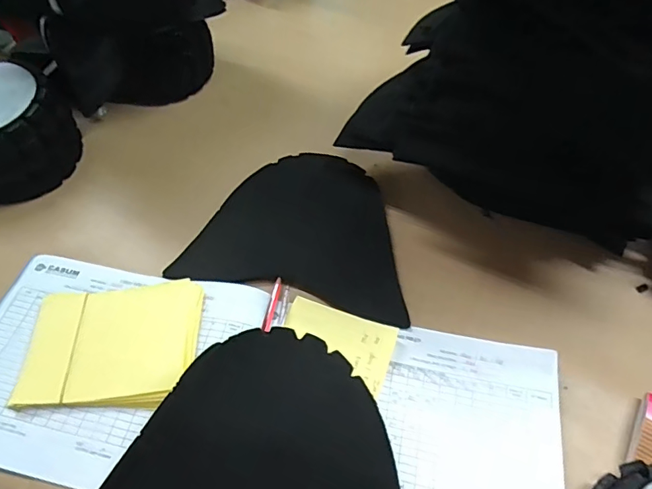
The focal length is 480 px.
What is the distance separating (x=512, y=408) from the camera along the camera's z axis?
436mm

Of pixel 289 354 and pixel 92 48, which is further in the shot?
pixel 92 48

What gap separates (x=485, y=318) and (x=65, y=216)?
20.18 inches

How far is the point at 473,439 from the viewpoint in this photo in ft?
1.39

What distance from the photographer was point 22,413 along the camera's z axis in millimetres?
414

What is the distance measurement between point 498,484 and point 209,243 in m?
0.36

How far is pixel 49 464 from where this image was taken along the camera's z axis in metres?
0.39

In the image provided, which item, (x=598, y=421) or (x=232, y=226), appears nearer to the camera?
(x=598, y=421)

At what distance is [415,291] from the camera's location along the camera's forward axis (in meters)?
0.51

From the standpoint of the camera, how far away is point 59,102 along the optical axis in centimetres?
55.4

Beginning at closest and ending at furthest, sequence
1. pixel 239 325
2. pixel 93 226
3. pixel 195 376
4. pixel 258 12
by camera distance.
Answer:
pixel 195 376
pixel 239 325
pixel 93 226
pixel 258 12

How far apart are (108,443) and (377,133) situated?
1.332ft

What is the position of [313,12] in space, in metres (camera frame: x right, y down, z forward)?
(-0.023, -0.409, 0.843)

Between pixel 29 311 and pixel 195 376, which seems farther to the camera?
pixel 29 311

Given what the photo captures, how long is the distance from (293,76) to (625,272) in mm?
527

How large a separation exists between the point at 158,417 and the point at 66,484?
8.8cm

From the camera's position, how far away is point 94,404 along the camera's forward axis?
0.42m

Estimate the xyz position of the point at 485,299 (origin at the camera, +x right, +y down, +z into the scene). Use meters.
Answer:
(0.168, 0.058, 0.515)

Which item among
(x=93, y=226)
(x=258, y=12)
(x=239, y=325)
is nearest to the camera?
(x=239, y=325)

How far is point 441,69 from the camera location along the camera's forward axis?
1.545ft

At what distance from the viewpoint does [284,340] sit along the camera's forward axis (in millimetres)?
429

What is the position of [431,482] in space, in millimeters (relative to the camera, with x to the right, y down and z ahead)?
(86, 196, 399)

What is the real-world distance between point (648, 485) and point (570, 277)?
21.3 cm
